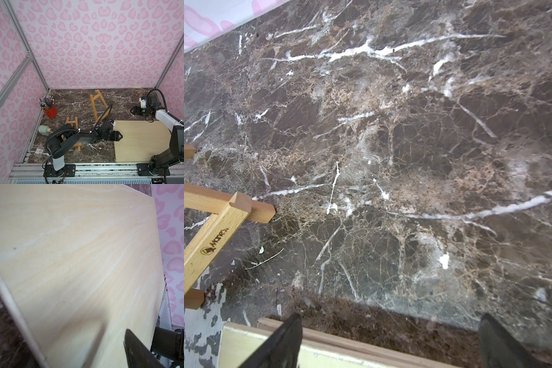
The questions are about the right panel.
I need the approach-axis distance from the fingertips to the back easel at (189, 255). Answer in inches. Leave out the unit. 3.7
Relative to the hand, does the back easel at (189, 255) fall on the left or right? left
